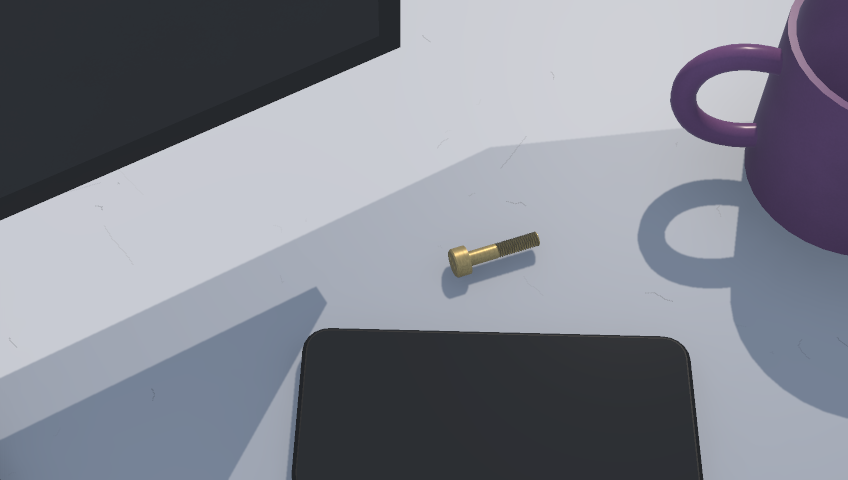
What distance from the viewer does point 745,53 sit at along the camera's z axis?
480 mm

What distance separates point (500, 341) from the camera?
478mm

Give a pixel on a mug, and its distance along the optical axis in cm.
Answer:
[787,120], 48.5 cm

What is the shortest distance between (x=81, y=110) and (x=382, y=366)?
0.460ft

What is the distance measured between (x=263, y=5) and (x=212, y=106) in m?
0.042

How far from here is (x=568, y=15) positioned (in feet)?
1.915

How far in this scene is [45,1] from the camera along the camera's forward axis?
0.371 meters

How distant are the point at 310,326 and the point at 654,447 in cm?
13.3

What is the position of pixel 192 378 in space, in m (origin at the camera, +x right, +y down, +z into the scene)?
(-0.084, 0.050, 0.477)

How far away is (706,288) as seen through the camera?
502 mm

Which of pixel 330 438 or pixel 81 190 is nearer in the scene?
pixel 330 438

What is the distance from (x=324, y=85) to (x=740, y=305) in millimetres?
196

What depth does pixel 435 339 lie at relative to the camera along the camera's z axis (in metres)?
0.478

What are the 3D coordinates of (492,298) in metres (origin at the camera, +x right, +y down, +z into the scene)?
(0.026, 0.022, 0.498)

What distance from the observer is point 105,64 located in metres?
0.401

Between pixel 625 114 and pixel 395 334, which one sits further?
pixel 625 114

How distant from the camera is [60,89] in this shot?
39.9cm
